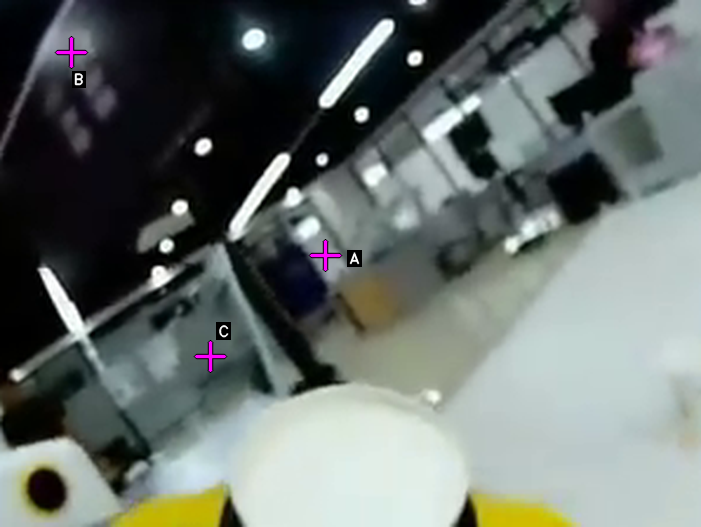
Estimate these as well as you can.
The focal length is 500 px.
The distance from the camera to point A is 5.63 m.
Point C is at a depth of 5.74 m.
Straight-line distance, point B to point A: 5.01 m.
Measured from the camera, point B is 0.62 m away.
